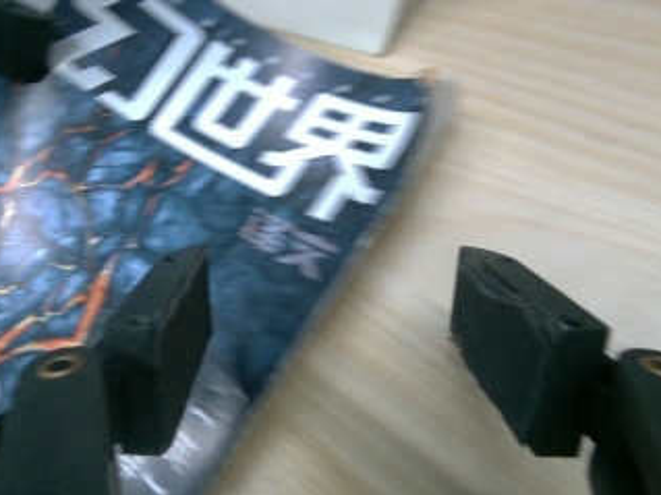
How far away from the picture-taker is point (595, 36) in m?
0.144

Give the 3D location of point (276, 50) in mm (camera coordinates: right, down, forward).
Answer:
(-19, -70, 158)

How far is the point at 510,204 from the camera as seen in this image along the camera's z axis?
12.4 centimetres

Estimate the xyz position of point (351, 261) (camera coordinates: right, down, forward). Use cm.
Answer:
(0.5, 0.4, 11.8)

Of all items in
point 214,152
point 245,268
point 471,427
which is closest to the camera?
point 471,427

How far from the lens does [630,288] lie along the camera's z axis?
109mm

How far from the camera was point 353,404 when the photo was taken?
10.9cm

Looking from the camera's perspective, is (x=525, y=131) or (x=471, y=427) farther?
(x=525, y=131)

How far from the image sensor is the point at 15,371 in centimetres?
12.5

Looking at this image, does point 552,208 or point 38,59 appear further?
point 38,59

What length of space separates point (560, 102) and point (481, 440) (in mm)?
97

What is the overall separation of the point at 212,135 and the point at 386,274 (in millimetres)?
75

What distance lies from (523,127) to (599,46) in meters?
0.037

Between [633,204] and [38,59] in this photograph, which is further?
[38,59]

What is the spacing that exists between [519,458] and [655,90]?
0.107 meters

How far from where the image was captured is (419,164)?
5.30 inches

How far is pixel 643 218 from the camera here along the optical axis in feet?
0.380

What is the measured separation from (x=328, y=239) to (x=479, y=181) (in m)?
0.046

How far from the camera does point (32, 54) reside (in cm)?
14.4

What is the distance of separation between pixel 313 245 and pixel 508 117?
70 millimetres

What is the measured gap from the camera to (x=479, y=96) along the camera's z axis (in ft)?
0.466

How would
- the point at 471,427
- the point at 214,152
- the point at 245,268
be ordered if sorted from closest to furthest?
the point at 471,427 < the point at 245,268 < the point at 214,152

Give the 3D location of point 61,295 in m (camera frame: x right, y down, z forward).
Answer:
(-0.084, 0.015, 0.134)
